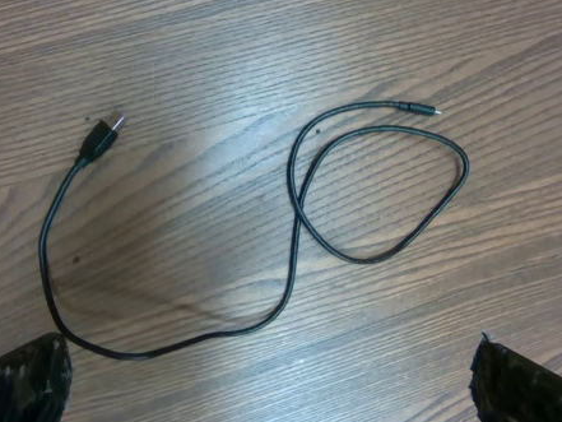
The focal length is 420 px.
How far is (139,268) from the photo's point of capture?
1.051ft

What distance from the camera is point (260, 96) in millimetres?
323

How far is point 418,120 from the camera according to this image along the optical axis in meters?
0.347

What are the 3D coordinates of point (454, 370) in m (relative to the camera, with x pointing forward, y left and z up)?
(0.377, -0.158, -0.146)

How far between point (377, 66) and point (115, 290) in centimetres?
27.4

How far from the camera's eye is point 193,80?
0.314 meters

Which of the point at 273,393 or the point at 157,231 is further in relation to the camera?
the point at 273,393

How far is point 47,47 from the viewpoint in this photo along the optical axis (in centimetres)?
29.4

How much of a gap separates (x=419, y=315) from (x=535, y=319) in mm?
118

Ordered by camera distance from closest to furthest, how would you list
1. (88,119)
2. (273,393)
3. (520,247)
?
(88,119), (273,393), (520,247)

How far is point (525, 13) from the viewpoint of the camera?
13.94 inches

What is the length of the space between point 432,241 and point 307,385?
164mm

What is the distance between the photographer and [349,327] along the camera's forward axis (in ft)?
1.164

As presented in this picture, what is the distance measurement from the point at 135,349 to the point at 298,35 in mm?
279

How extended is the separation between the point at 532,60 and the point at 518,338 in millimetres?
251

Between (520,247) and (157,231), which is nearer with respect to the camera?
(157,231)

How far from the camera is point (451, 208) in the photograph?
0.360 metres

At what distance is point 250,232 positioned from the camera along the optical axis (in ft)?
1.090

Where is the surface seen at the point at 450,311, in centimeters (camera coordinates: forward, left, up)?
(37.0, -15.1, -9.0)

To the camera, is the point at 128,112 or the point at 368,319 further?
the point at 368,319

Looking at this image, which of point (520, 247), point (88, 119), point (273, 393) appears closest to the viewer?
point (88, 119)

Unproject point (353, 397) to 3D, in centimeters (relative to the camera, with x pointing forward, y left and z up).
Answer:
(36.2, -6.4, -16.3)

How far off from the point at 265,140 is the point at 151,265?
0.132m
